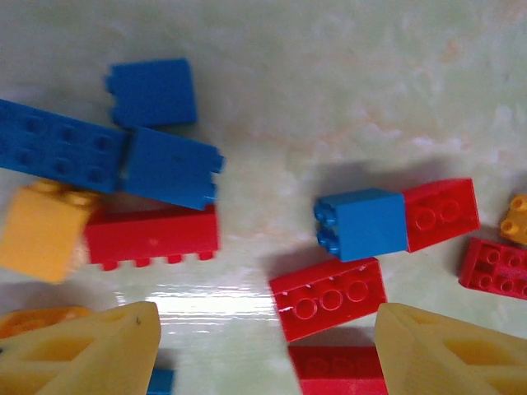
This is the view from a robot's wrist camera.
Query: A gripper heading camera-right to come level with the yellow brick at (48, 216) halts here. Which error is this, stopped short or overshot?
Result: overshot
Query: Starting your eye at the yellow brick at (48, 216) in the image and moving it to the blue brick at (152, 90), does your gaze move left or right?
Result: right
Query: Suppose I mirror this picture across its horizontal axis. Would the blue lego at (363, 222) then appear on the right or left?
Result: right
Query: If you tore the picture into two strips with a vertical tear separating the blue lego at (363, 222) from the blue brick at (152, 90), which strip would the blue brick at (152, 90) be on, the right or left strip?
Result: left
